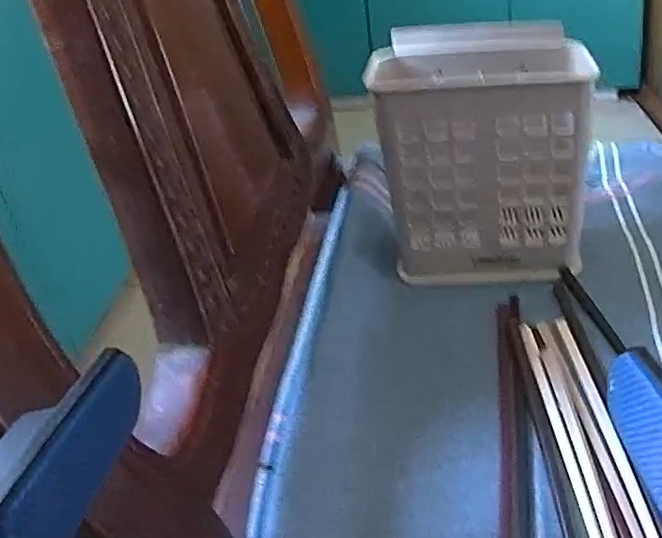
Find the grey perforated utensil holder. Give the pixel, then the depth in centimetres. (485, 166), 35.0 centimetres
